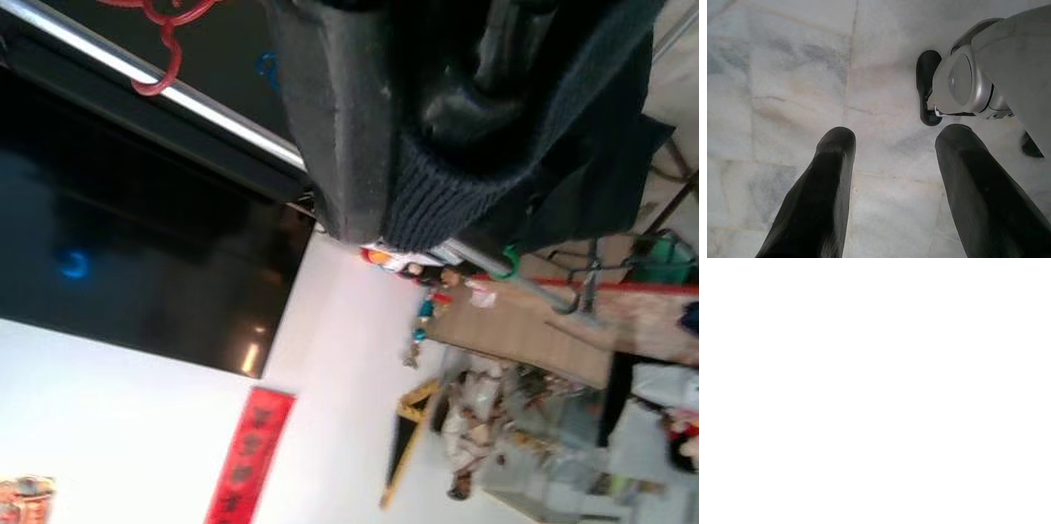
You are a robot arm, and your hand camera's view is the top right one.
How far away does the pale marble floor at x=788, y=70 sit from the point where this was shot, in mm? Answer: Approx. 582 mm
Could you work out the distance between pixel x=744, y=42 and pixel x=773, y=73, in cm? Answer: Approx. 10.9 cm
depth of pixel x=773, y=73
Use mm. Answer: Approx. 587 mm
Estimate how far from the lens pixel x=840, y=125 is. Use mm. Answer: Approx. 611 mm
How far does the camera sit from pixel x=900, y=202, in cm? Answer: Approx. 64.4 cm
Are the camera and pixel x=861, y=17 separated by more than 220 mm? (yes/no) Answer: Yes
